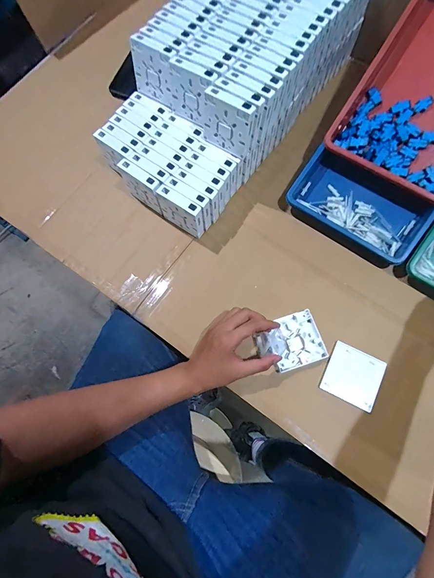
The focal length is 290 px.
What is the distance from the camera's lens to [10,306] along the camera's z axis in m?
1.311

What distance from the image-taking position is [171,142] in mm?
538

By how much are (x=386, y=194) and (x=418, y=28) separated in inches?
11.38

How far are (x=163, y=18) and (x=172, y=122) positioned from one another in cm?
15.7

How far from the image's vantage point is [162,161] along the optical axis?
52.6 centimetres

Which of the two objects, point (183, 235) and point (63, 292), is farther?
point (63, 292)

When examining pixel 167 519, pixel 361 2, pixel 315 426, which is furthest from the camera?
pixel 361 2

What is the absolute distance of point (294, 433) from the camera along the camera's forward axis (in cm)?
46.8

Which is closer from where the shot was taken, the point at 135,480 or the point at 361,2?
the point at 135,480

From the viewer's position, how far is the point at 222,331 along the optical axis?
0.445 meters

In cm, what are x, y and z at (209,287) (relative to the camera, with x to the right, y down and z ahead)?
(-1.5, -0.3, 56.7)

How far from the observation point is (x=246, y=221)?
57.8 centimetres

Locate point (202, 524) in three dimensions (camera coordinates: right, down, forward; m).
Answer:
(-0.019, 0.311, 0.390)

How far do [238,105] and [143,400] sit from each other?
45.6 centimetres

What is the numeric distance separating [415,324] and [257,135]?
0.424 meters

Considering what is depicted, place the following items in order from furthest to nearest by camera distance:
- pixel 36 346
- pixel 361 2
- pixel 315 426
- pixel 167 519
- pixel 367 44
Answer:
1. pixel 36 346
2. pixel 367 44
3. pixel 361 2
4. pixel 315 426
5. pixel 167 519

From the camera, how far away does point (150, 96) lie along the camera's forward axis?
56.6 centimetres

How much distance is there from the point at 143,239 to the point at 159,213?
0.198ft

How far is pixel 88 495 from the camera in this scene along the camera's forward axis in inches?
14.34

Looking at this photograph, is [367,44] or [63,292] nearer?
[367,44]

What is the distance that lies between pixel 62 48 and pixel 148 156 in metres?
0.490

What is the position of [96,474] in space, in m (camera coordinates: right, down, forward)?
(-0.159, 0.244, 0.387)

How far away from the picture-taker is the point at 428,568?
0.275 meters
